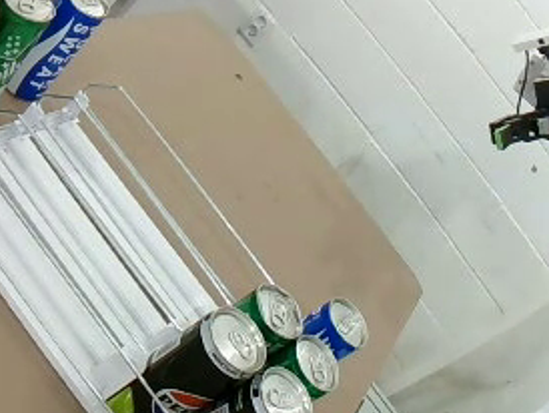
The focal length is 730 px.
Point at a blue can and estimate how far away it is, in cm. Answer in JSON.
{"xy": [337, 323], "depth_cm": 63.4}
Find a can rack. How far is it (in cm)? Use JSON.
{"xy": [67, 235], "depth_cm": 66.6}
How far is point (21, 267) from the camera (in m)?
0.610
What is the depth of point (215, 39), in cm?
112.4
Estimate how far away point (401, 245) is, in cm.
213.4
